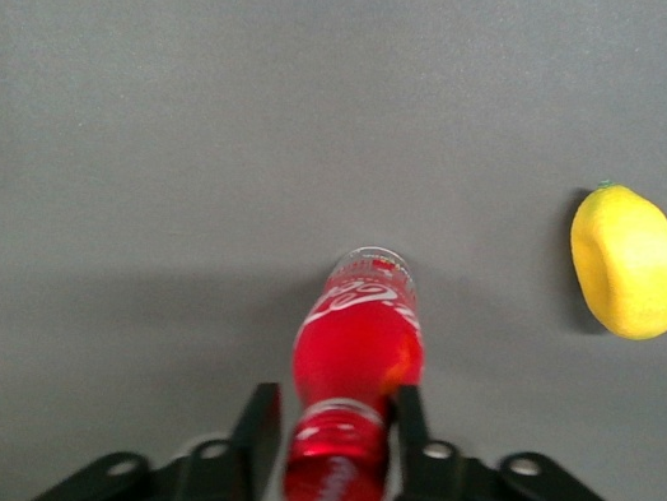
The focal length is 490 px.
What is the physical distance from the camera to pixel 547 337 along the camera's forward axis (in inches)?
11.91

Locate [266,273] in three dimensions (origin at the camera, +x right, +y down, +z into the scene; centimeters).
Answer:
(-4.1, 1.4, 30.5)

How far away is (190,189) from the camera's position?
299 mm

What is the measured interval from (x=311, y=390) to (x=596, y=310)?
0.207 m

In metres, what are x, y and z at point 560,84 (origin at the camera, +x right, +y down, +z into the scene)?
(0.132, -0.096, 0.275)

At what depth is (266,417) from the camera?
13.6cm

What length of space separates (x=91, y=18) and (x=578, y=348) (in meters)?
0.353

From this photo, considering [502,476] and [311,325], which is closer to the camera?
[502,476]

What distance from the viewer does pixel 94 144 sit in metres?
0.297

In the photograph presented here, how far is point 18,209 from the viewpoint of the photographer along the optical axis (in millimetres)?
308

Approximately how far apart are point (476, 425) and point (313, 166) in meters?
0.196

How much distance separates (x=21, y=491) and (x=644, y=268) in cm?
41.5

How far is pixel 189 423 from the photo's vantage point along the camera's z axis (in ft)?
1.073

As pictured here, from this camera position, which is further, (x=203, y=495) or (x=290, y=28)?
(x=290, y=28)

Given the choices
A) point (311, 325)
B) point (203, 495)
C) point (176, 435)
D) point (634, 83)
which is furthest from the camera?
point (176, 435)

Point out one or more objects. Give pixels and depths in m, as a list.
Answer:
- small red coke bottle (350,376): 0.145 m

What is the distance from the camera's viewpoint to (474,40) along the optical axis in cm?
27.3

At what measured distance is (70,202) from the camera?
30.5 centimetres
